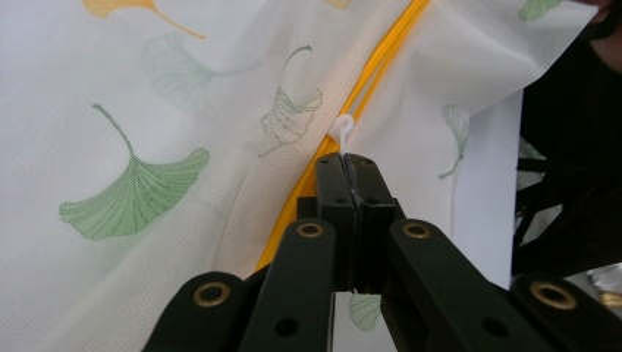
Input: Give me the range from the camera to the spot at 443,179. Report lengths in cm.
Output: 18.5
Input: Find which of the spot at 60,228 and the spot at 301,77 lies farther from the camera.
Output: spot at 301,77
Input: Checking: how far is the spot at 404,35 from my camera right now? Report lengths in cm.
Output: 16.6
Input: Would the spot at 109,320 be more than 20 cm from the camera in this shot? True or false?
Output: False.
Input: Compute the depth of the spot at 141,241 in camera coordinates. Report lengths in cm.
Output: 12.0
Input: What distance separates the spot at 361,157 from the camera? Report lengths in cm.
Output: 11.8
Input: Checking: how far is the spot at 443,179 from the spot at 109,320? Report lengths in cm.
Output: 17.1
